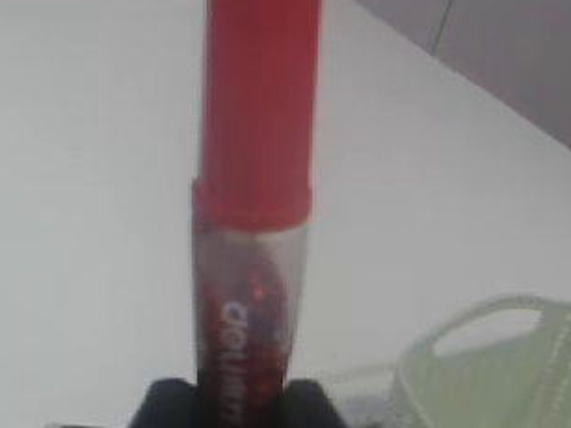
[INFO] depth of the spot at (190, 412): 10.8 cm
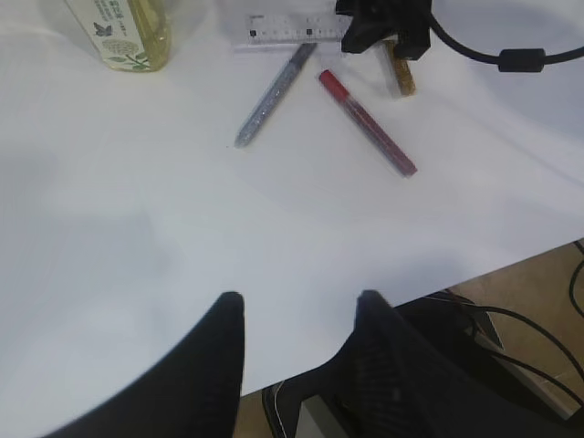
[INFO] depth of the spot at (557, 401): 61.4 cm
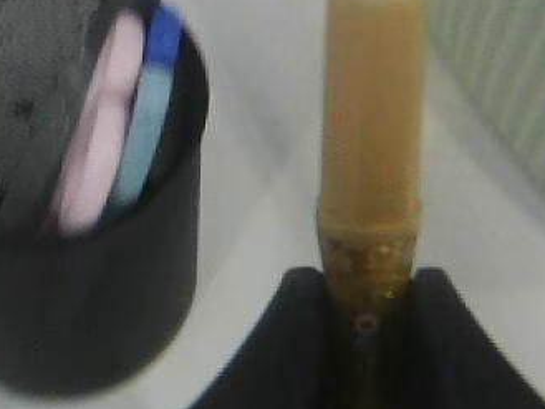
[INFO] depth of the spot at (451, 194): 31.3 cm
